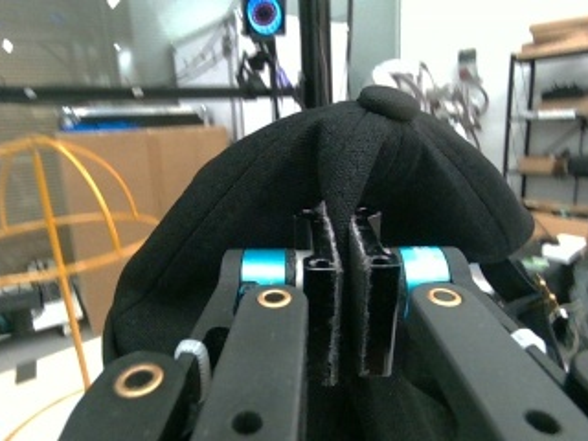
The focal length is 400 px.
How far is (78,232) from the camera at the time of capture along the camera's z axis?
168.7 centimetres

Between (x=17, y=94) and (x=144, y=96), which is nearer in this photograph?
(x=17, y=94)

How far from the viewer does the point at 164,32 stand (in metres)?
2.626

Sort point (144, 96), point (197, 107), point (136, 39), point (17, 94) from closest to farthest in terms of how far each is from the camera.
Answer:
point (17, 94)
point (144, 96)
point (197, 107)
point (136, 39)

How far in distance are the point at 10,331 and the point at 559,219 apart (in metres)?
2.615

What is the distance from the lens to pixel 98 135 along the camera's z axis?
5.524ft

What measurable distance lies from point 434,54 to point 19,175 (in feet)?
10.736

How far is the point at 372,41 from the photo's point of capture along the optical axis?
348.4 centimetres

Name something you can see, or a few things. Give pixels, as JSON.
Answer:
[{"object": "cap", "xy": [335, 173]}]

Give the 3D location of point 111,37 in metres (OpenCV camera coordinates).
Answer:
(-1.139, -1.141, 2.466)

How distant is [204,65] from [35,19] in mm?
957

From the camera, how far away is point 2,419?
0.378 m

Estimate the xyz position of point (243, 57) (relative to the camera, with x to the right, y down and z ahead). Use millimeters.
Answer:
(-166, -534, 1306)

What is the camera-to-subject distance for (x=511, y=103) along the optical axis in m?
2.826

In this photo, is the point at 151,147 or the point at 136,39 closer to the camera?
the point at 151,147

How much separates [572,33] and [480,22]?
0.740 m

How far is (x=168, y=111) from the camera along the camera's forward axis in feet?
6.917

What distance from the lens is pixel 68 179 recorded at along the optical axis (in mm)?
1651
